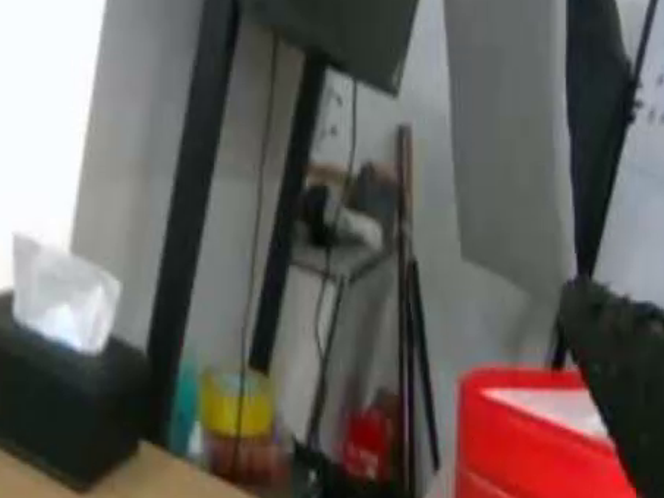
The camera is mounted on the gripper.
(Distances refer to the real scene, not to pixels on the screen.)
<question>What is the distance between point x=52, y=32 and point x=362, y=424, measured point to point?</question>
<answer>2.20 m.</answer>
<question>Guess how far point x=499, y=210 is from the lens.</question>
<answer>1.89 m.</answer>
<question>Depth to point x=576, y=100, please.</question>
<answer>1.63 m.</answer>
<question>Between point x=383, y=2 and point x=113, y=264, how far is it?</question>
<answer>0.59 m.</answer>
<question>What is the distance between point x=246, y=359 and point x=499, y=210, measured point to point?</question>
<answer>0.72 m.</answer>
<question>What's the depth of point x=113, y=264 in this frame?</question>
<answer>0.97 m.</answer>
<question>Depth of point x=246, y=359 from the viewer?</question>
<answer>1.55 m.</answer>
